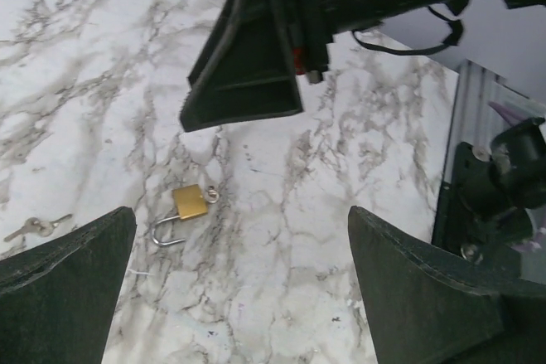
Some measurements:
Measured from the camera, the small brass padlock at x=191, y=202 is 15.7 inches away.
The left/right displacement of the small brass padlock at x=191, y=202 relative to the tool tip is 2.6 inches to the left.
